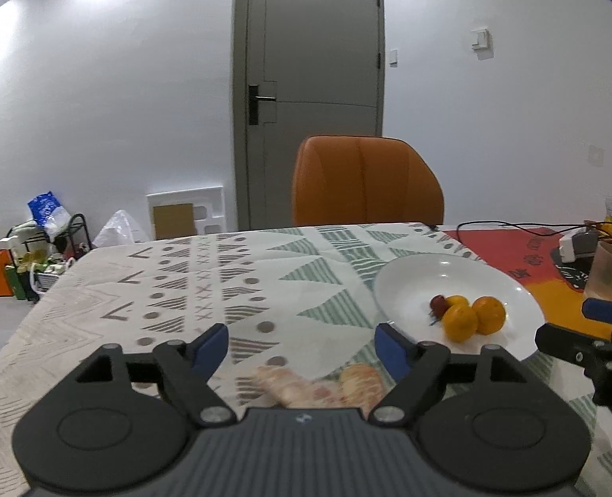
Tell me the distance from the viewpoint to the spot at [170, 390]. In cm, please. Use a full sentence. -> In camera coordinates, the spot at [170, 390] has a depth of 7.1 centimetres.
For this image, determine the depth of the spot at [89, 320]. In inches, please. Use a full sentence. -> Seen from the camera, the spot at [89, 320] lies at a depth of 10.9 inches.
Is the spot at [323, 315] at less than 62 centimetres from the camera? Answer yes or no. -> Yes
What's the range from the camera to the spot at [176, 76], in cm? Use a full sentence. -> From where the picture was taken, the spot at [176, 76] is about 129.3 centimetres away.
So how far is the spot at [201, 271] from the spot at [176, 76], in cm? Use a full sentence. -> The actual distance between the spot at [201, 271] and the spot at [176, 76] is close to 143.5 centimetres.
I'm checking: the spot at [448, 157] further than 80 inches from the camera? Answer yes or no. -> No
